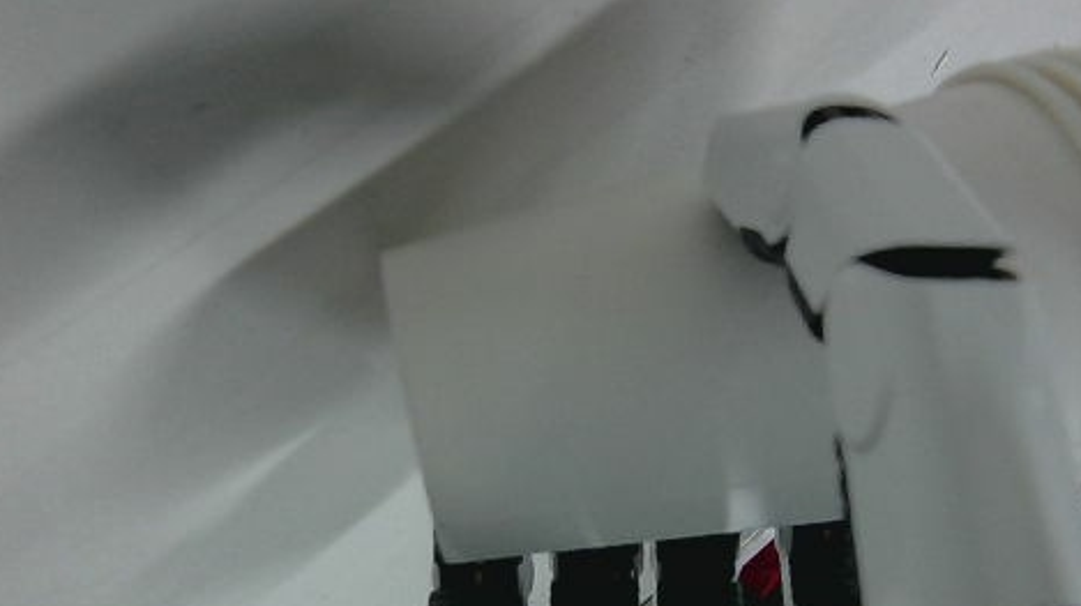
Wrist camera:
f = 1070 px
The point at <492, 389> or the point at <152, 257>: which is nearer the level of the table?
The point at <152, 257>.

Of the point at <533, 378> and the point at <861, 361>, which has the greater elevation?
The point at <861, 361>.

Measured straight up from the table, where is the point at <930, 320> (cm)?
9.0 centimetres.

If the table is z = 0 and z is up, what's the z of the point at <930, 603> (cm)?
10.6 centimetres.

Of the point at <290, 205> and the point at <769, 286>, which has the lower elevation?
The point at <290, 205>.

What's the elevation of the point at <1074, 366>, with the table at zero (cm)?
9.6 centimetres.

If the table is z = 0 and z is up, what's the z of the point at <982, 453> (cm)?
10.1 centimetres.

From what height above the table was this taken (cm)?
10.7 centimetres.

